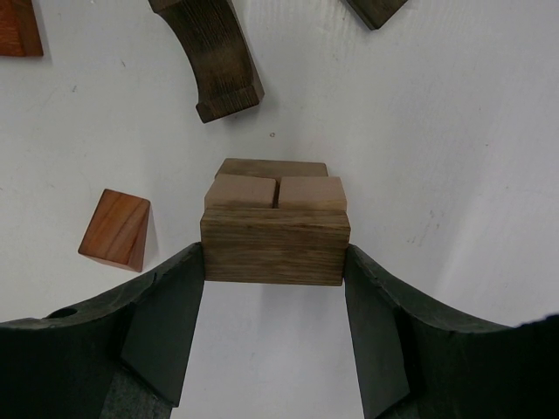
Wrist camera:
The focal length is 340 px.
Guess how far the point at (450, 195) is from the lens. (in inches)
8.2
depth of the point at (393, 105)
(in inches)
7.3
Is the point at (248, 97) more remote from the camera than the point at (193, 385)? Yes or no?
No
Depth of the point at (312, 352) from the viewer? (in inches)
10.7
In this picture, how far from the camera is the point at (462, 68)? (in inches)
6.9
Compute the depth of the point at (20, 285) in camera coordinates. (in inches)
9.9
